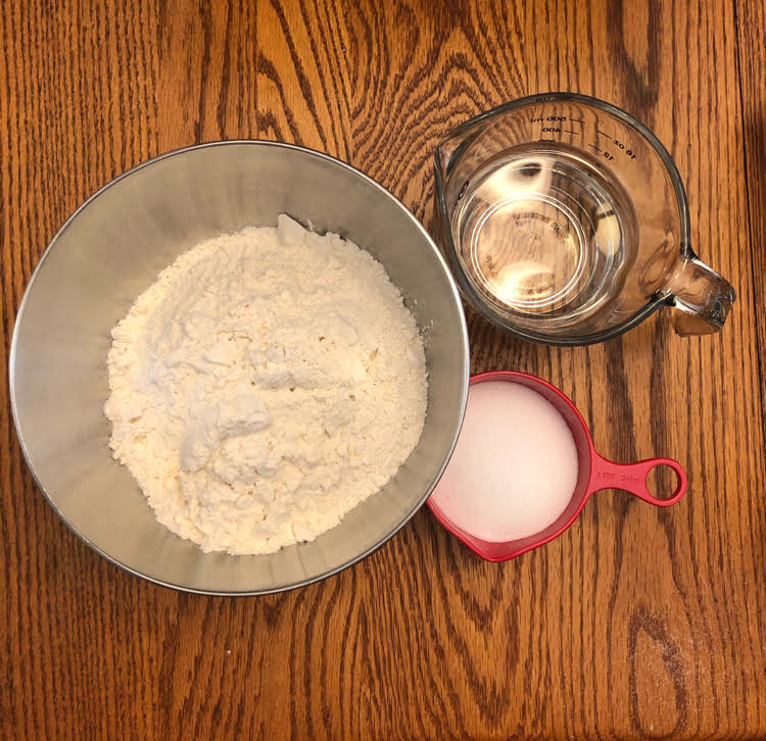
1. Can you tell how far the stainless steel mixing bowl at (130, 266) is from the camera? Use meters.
0.508 m
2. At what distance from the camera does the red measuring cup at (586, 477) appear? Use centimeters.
51.2 cm
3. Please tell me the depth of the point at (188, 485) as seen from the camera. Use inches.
19.5 in
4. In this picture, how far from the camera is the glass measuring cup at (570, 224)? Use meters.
0.542 m
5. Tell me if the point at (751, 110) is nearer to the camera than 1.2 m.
yes
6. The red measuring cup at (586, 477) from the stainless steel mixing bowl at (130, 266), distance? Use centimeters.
26.0 cm
